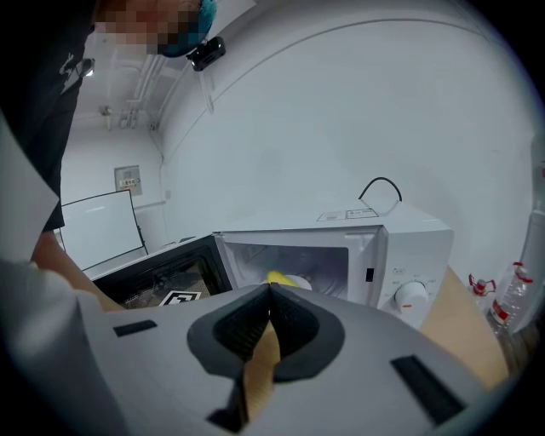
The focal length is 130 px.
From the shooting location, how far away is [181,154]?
1.32 metres

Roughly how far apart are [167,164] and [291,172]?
6.931 feet

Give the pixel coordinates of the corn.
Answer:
(277, 278)

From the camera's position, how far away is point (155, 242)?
65.38 inches

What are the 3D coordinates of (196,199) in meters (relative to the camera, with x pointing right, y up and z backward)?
(-0.854, 0.209, -1.309)

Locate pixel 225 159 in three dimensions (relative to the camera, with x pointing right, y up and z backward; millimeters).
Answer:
(-380, 471, -944)

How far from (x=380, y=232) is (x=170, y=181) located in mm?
2343

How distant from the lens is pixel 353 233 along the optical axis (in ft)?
0.46

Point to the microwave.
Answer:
[341, 248]

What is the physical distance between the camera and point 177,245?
0.756 ft

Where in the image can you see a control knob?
[411, 293]

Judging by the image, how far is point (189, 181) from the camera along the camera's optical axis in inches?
51.90

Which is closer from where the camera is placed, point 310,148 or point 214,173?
point 310,148

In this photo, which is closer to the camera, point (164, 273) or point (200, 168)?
point (164, 273)

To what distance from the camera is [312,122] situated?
56.5 cm

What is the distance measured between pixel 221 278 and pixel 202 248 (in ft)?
0.30

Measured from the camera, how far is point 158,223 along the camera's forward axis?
1.74 m

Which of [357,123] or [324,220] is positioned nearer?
[324,220]

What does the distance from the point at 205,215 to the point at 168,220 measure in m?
1.34

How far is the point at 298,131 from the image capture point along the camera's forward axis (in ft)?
2.03
